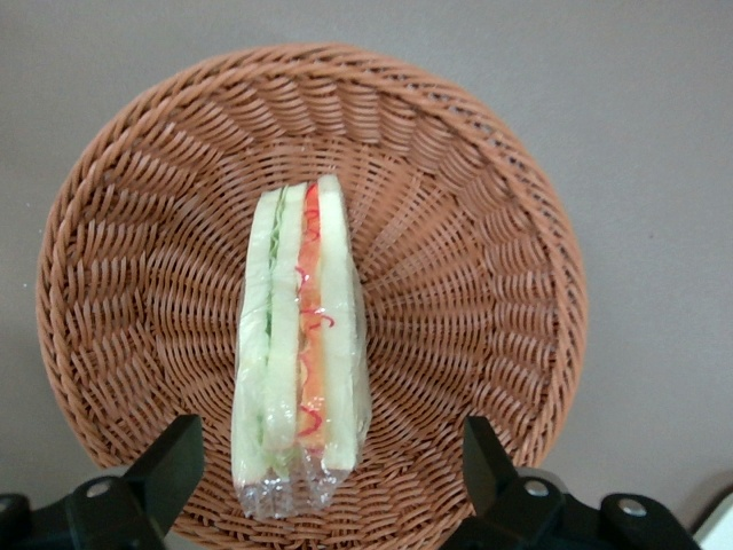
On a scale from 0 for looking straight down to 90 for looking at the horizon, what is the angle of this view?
11°
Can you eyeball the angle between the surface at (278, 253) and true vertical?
46°
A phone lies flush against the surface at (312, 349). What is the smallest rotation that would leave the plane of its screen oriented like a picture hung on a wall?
49°
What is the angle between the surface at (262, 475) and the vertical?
66°
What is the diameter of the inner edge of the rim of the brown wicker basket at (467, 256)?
27 centimetres
